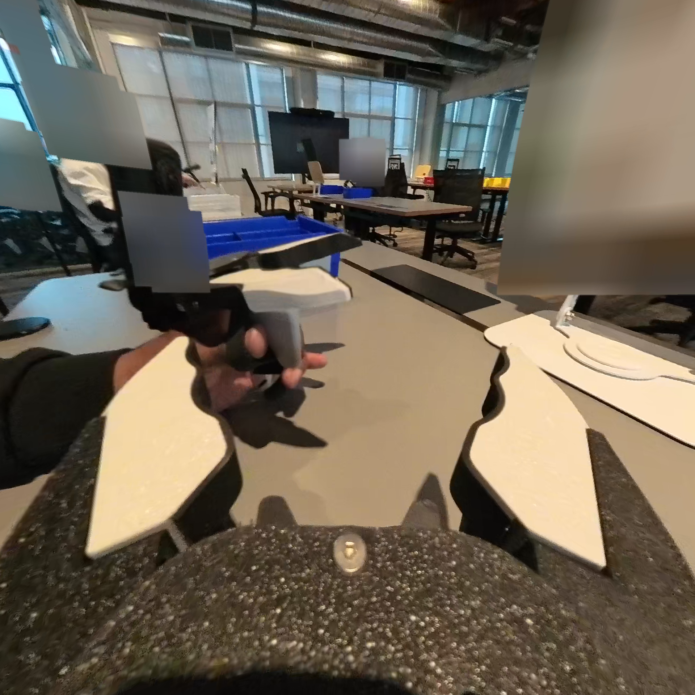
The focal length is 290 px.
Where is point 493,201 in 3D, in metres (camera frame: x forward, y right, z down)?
(4.423, 2.221, -2.210)

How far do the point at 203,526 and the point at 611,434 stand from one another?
0.303 m

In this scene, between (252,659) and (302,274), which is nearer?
(252,659)

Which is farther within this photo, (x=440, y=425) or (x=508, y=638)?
(x=440, y=425)

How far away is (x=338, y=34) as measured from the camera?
4361 millimetres

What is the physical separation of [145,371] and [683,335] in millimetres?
2540

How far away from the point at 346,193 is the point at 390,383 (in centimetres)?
354.4

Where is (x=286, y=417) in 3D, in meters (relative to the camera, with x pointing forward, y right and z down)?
(0.257, -0.054, 0.062)

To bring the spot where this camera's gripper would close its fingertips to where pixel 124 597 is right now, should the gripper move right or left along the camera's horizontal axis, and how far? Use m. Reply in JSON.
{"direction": "left", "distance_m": 0.035}

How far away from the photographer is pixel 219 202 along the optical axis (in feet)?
5.529

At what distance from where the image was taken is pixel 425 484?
0.660ft

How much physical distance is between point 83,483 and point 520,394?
0.111m

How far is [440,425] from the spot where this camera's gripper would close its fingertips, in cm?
15.1

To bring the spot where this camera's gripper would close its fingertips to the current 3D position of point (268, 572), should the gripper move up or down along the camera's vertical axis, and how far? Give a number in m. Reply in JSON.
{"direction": "down", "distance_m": 0.046}

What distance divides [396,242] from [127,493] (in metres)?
4.835

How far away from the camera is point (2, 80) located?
13.111 feet

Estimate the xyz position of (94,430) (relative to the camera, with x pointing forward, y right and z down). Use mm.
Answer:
(74, -64, 21)

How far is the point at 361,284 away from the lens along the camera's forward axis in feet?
1.802

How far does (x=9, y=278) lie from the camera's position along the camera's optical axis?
3070 millimetres

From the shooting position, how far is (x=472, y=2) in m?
4.241

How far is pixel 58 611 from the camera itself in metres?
0.045

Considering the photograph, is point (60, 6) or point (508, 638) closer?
point (508, 638)

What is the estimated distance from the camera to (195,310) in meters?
0.174

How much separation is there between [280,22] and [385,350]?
5.970 metres

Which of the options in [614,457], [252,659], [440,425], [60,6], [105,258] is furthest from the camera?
[60,6]

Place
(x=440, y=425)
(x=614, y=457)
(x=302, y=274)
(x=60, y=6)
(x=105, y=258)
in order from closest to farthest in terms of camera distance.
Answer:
(x=614, y=457)
(x=302, y=274)
(x=440, y=425)
(x=105, y=258)
(x=60, y=6)

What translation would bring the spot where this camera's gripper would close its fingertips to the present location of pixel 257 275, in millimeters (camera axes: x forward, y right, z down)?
(19, -49, -29)
